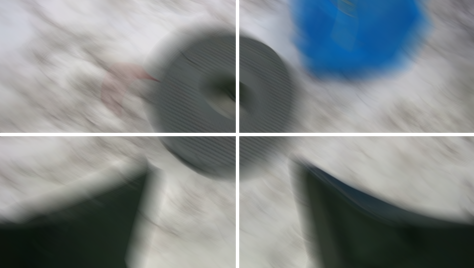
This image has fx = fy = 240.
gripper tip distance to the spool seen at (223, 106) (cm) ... 24.2
